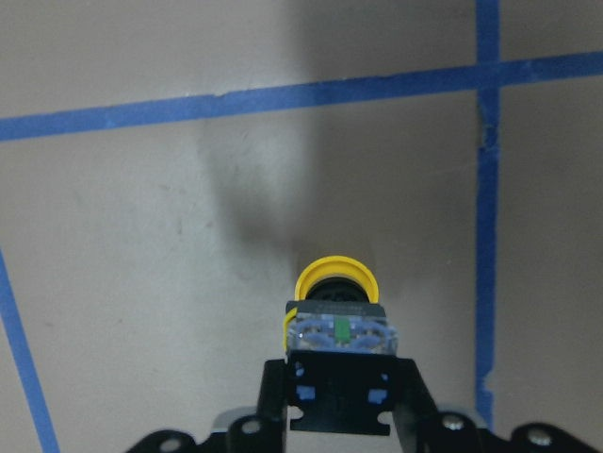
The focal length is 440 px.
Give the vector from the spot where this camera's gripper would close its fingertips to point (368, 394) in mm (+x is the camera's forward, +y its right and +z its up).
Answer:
(-24, 8, 6)

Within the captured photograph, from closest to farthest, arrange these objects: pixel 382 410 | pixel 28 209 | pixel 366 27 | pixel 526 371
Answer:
pixel 382 410 → pixel 366 27 → pixel 28 209 → pixel 526 371

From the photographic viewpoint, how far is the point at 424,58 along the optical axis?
0.191 m

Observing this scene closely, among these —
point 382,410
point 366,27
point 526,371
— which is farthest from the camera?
point 526,371

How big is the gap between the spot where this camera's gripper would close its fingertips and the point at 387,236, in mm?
80

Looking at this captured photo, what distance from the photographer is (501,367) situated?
0.232 metres

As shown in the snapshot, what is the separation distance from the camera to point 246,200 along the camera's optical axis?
8.20 inches

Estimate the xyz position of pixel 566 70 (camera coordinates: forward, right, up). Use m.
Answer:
(0.193, 0.116, 0.070)

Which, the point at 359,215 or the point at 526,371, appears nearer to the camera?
the point at 359,215

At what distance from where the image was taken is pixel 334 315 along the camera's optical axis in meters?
0.153

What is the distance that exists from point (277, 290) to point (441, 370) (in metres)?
0.098

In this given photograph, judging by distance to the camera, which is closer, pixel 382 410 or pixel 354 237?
pixel 382 410

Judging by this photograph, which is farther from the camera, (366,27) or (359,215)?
(359,215)

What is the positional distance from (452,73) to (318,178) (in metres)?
0.075

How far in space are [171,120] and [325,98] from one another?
0.070 meters

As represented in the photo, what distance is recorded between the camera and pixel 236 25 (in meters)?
0.188

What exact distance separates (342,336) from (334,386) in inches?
0.62

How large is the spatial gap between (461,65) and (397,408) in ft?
0.475

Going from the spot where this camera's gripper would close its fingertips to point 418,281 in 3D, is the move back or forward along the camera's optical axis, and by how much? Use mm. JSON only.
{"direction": "forward", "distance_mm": 59}

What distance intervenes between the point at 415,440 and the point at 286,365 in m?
0.043

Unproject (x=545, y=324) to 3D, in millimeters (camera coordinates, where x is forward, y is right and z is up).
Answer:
(226, 125, -50)

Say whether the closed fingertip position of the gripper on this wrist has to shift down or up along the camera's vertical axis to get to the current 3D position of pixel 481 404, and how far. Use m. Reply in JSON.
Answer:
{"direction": "down", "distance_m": 0.038}

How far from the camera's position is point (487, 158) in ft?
0.666

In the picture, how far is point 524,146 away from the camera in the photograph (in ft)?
0.662

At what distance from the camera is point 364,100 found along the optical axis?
0.196 meters

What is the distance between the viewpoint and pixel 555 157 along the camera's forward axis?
0.203 m

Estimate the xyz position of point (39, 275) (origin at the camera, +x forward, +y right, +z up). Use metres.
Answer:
(0.218, -0.132, -0.023)
